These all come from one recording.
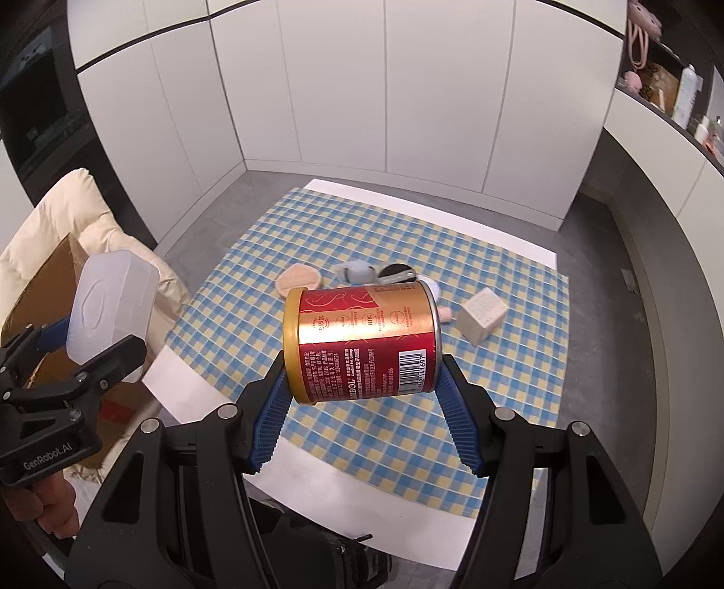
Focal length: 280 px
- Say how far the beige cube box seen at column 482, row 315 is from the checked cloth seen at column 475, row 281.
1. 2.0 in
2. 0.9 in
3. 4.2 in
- 3
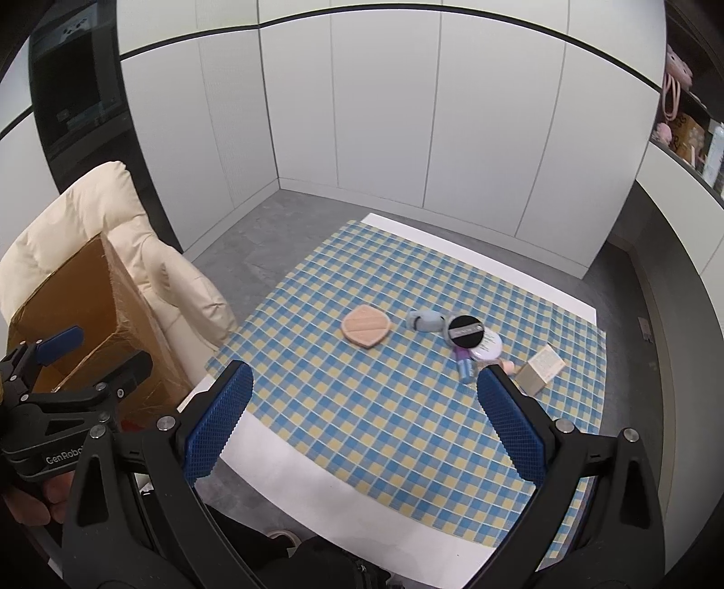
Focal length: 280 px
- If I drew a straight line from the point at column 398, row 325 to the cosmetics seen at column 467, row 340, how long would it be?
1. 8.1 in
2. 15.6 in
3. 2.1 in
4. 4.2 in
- 4
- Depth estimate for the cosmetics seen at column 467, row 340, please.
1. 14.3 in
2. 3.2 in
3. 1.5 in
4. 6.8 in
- 1
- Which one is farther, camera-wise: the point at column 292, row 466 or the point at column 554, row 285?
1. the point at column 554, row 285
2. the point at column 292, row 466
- 1
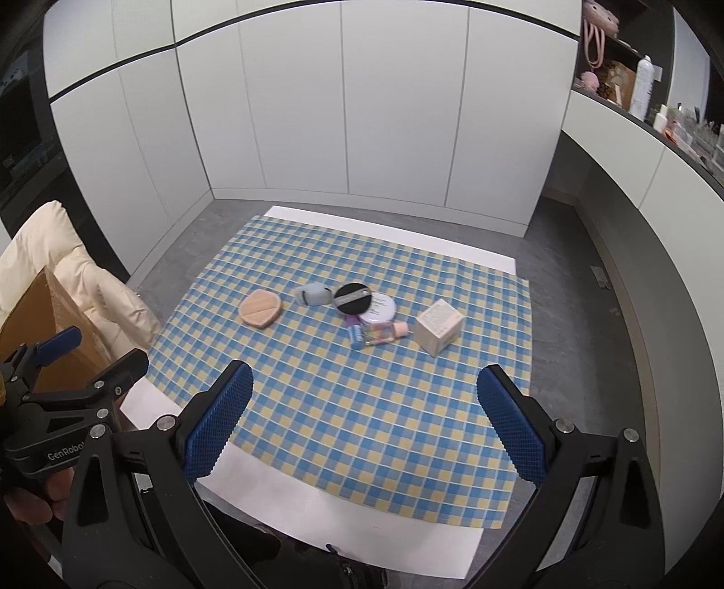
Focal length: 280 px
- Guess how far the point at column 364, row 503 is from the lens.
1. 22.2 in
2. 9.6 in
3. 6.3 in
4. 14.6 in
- 2
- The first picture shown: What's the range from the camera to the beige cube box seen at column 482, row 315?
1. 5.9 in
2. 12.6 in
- 2
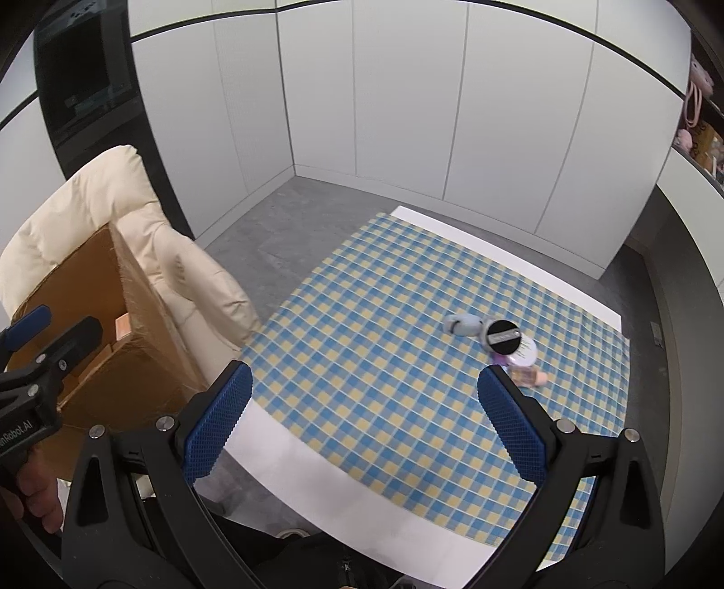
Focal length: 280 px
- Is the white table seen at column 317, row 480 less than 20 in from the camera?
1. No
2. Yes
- 2
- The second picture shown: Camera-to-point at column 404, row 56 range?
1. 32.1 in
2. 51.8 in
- 1
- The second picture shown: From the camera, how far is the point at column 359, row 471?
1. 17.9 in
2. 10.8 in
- 2
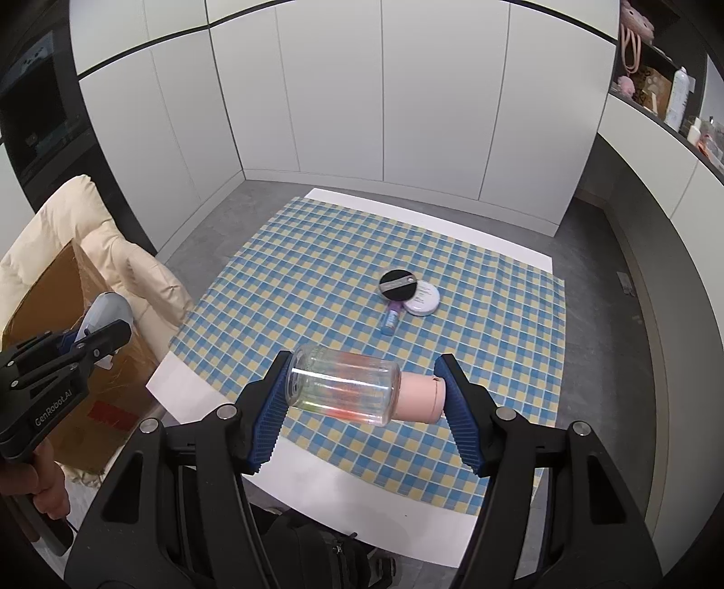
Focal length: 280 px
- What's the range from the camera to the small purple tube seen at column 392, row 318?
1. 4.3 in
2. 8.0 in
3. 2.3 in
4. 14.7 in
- 4
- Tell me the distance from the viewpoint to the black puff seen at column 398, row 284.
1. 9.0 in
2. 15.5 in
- 2
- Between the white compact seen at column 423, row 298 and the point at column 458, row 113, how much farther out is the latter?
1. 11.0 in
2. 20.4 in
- 2
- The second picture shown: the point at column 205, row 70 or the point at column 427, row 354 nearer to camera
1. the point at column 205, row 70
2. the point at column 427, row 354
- 2
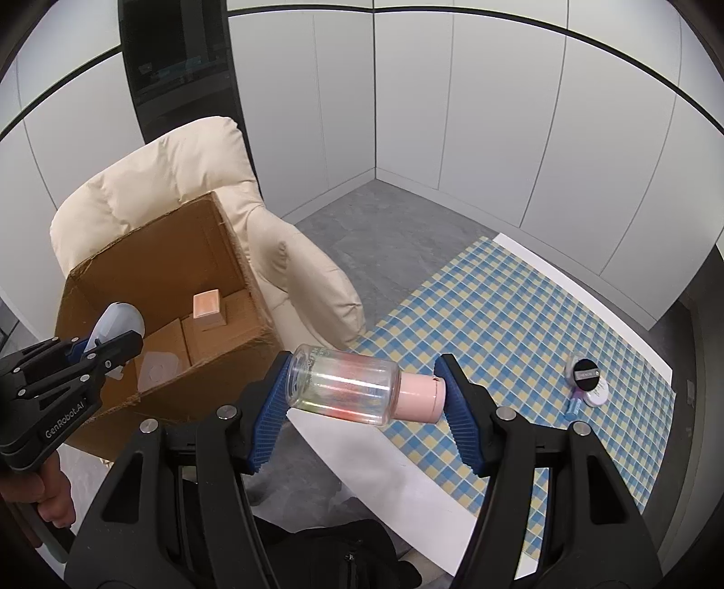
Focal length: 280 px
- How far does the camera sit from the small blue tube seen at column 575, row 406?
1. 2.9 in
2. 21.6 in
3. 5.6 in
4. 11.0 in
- 4
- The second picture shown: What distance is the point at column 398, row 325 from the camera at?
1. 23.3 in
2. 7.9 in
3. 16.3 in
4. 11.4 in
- 3
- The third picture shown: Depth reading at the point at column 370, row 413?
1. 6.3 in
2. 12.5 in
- 2
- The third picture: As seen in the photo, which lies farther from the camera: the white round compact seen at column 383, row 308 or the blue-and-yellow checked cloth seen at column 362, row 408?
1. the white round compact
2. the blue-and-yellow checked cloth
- 1
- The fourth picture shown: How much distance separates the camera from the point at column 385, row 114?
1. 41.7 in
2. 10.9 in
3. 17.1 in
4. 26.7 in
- 1
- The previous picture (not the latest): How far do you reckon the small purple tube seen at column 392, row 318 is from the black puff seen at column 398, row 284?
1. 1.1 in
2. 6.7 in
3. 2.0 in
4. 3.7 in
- 3
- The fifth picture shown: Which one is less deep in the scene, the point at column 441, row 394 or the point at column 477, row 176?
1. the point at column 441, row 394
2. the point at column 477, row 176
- 1
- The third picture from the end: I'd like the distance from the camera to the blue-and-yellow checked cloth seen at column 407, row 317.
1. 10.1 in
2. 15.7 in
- 2
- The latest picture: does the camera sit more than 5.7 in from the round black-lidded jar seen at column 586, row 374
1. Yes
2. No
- 1
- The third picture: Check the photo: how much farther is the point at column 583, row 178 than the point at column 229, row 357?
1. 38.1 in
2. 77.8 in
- 1
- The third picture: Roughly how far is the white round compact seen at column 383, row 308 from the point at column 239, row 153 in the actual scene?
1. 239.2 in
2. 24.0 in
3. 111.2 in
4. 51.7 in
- 4
